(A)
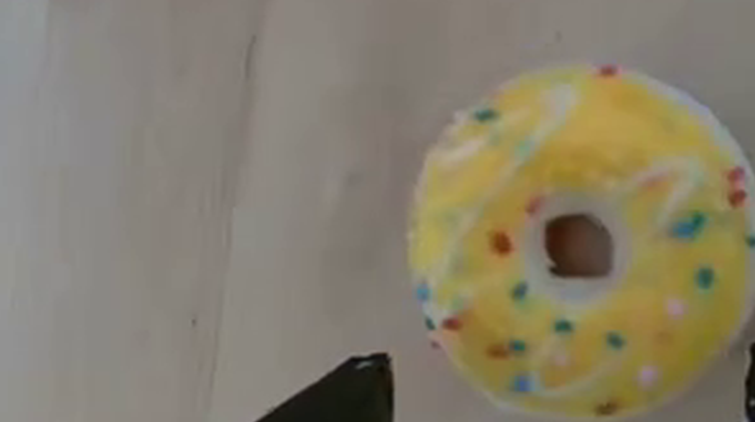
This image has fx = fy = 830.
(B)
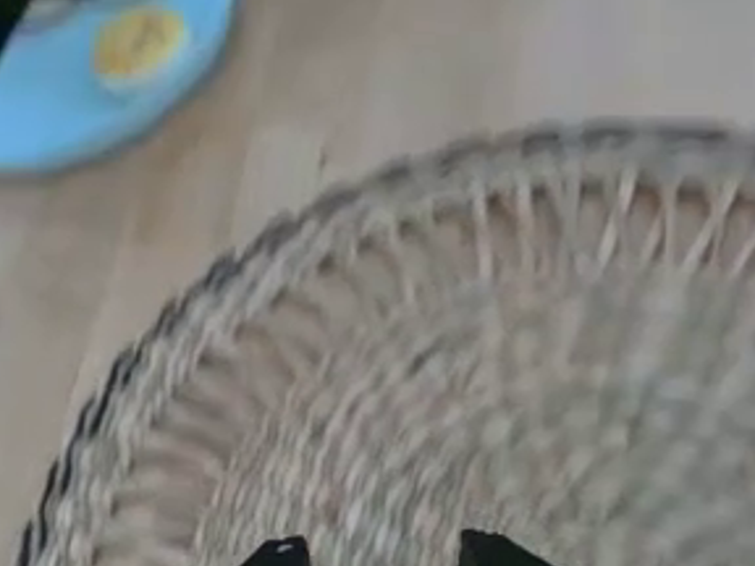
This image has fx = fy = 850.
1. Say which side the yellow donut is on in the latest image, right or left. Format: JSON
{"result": "left"}
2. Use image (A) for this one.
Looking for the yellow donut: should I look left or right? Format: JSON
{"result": "right"}
